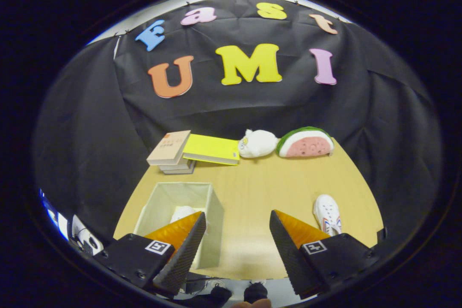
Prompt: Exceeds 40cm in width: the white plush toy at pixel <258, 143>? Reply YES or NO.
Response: NO.

